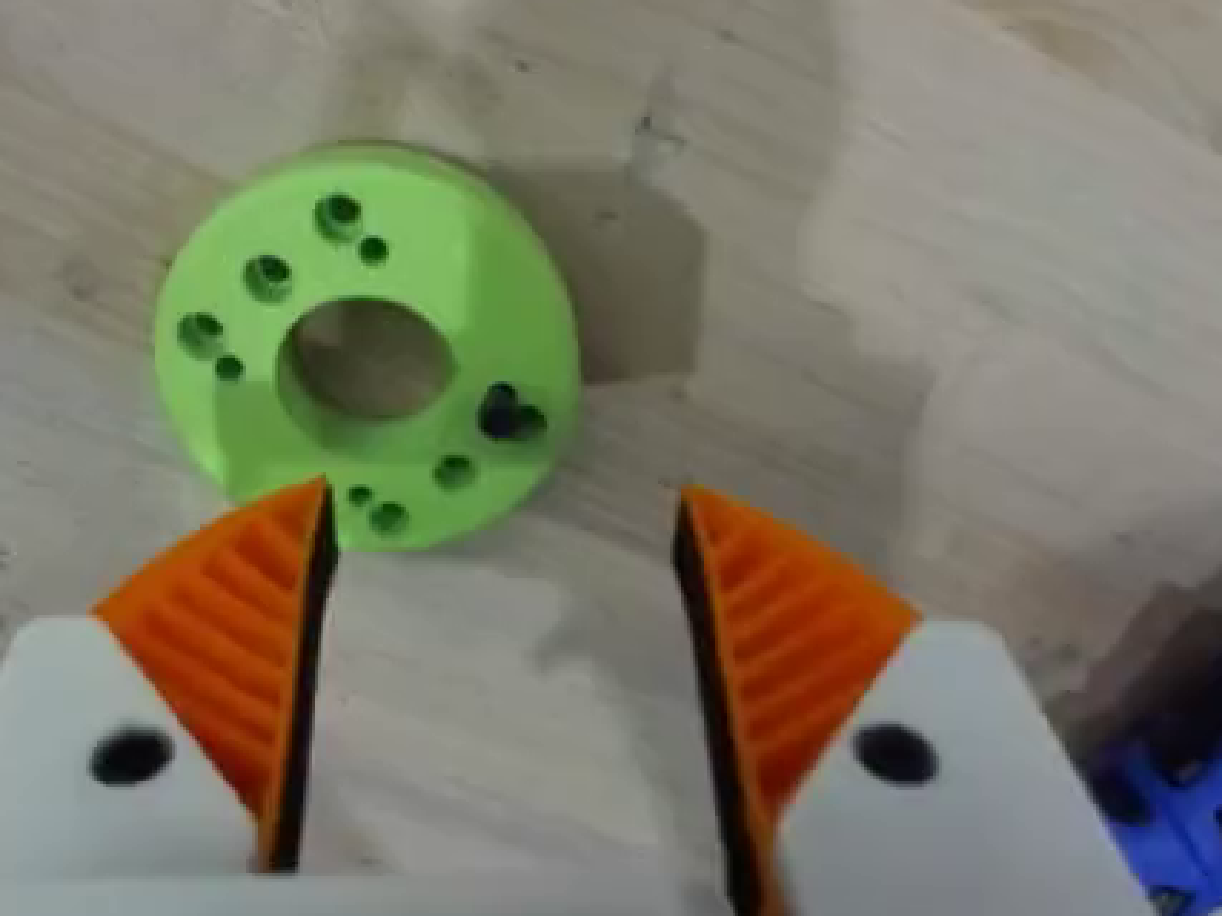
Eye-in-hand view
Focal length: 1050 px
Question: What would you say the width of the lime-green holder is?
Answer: 8.6 centimetres.

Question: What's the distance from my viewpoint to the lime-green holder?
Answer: 20.0 centimetres.

